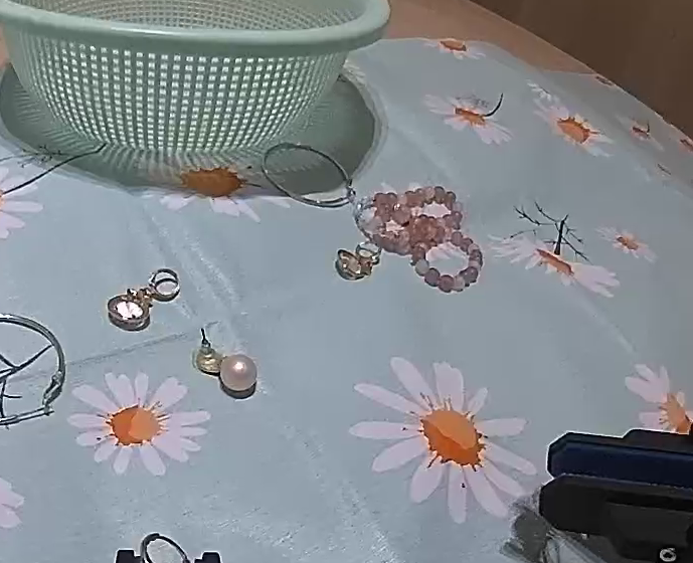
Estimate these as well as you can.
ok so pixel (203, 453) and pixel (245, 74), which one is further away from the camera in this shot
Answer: The more distant is pixel (245, 74).
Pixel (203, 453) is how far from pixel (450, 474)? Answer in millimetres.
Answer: Close to 78 millimetres.
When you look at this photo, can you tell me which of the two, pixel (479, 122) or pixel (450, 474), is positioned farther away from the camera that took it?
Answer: The more distant is pixel (479, 122).
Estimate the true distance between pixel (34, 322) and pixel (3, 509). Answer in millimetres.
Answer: Estimated: 71 millimetres.
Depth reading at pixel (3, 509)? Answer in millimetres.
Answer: Estimated at 135 millimetres.
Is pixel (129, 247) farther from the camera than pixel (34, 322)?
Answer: Yes.
